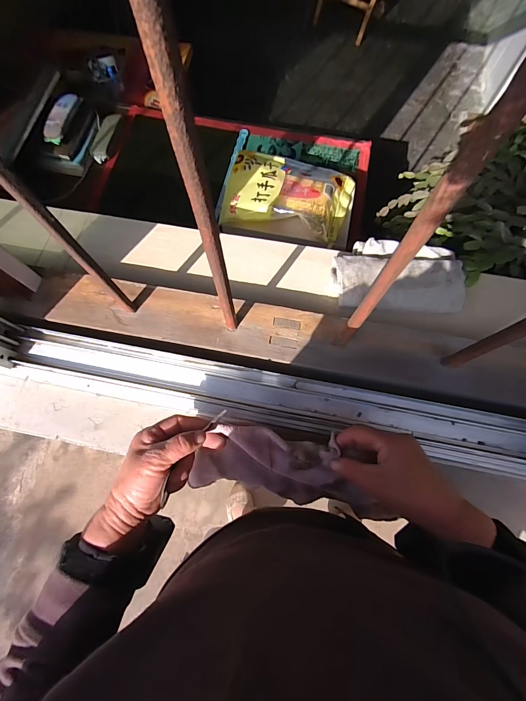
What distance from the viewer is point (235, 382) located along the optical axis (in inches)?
18.45

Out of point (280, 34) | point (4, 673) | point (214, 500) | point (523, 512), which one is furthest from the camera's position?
point (280, 34)

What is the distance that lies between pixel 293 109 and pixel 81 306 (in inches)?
74.29

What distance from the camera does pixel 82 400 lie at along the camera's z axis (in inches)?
18.89

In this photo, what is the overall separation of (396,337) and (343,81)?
2.09 metres

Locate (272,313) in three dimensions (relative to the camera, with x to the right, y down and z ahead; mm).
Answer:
(13, -54, 469)

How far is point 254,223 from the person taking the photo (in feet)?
2.44

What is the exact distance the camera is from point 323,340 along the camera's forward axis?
17.93 inches

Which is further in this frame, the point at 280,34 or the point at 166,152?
the point at 280,34

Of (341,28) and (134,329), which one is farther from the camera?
(341,28)

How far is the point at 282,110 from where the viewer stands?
5.888 ft

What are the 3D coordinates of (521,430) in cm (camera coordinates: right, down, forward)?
(34.9, 10.9, 44.2)

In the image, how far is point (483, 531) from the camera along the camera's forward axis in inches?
10.69

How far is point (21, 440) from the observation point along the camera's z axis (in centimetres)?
123.8

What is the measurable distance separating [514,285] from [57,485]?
5.019 feet

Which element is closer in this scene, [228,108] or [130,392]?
[130,392]

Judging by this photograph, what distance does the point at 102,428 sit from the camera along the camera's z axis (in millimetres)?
474

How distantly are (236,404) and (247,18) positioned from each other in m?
2.25

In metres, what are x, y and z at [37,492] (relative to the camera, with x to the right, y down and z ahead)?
(-0.853, 0.537, 1.235)

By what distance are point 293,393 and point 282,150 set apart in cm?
84.4

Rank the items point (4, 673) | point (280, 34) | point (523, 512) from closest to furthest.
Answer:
point (4, 673), point (523, 512), point (280, 34)

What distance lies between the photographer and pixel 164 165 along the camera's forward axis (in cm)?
107.7

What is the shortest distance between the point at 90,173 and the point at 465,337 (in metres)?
1.04
